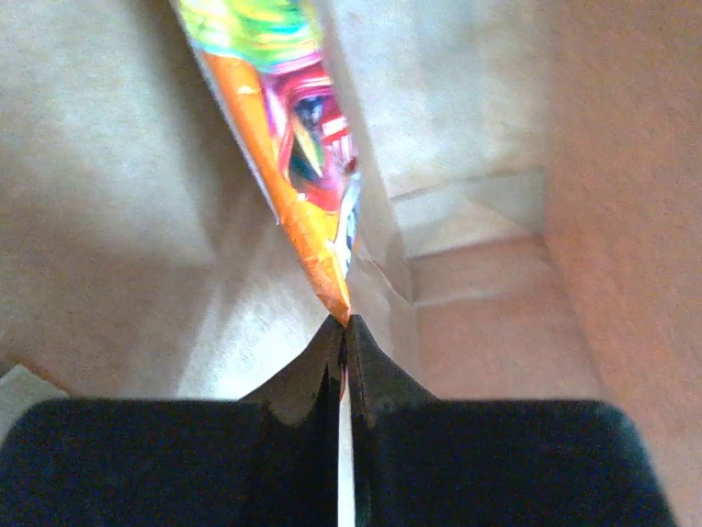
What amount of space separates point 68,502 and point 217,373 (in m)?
0.159

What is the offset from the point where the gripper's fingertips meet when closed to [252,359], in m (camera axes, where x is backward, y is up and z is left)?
(-0.052, -0.024, 0.044)

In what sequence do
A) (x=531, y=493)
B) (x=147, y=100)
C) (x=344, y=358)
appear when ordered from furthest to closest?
1. (x=147, y=100)
2. (x=344, y=358)
3. (x=531, y=493)

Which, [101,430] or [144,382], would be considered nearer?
[101,430]

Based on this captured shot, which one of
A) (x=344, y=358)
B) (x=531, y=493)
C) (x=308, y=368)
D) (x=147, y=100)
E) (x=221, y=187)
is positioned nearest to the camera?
(x=531, y=493)

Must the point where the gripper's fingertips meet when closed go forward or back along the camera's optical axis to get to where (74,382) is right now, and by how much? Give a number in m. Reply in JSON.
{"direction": "back", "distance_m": 0.019}

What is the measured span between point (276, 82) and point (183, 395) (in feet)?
0.396

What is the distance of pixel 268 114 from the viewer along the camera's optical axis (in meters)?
0.119

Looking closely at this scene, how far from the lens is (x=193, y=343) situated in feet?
0.557

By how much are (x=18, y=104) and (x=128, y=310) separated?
0.068 meters

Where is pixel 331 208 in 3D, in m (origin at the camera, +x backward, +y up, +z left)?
(-0.140, 0.020, 0.007)

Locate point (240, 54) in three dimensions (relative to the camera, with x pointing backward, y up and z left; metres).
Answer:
(-0.113, 0.058, 0.030)

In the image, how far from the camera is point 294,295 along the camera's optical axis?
228 millimetres

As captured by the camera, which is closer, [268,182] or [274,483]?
[274,483]

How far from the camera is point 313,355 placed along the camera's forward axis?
0.104m

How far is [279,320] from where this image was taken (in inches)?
8.54

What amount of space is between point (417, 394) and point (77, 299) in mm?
110

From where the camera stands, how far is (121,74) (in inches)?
5.44

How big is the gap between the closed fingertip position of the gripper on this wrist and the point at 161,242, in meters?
0.073

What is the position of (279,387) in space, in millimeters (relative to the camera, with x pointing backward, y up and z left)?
(-84, -23, 15)

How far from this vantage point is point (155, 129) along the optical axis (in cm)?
15.0

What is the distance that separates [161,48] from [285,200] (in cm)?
8.1

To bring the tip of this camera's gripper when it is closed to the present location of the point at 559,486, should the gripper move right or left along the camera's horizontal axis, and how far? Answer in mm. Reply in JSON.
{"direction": "right", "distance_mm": 18}

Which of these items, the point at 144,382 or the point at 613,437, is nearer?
the point at 613,437

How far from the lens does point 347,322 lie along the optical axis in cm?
13.6

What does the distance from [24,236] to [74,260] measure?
15mm

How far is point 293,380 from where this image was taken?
88 millimetres
